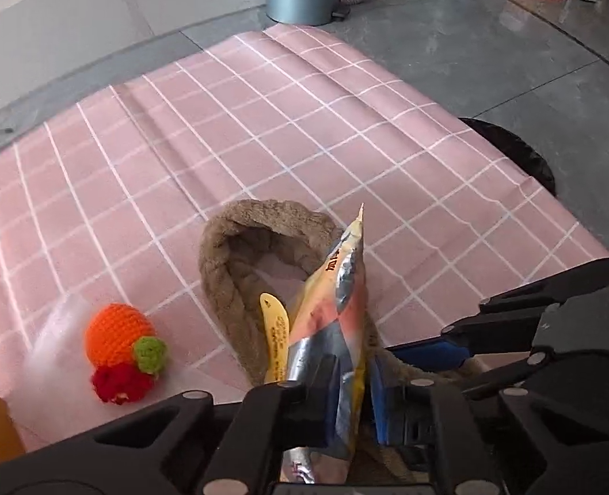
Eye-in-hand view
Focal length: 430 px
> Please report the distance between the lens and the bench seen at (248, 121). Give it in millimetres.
369 millimetres.
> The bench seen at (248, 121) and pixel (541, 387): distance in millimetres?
321 millimetres.
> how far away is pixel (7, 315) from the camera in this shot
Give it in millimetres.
250 millimetres.
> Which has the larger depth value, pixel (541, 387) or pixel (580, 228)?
Pixel (580, 228).
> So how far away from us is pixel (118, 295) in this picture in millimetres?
266 millimetres.
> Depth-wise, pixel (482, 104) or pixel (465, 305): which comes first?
Pixel (465, 305).
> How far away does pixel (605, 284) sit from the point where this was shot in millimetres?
152 millimetres.
